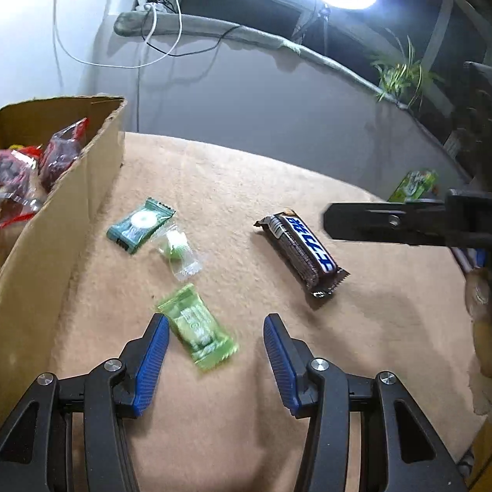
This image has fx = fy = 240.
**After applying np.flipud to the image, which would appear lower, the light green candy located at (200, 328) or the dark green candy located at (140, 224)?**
the dark green candy

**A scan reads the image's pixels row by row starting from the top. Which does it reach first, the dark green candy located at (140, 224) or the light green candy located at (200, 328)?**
the dark green candy

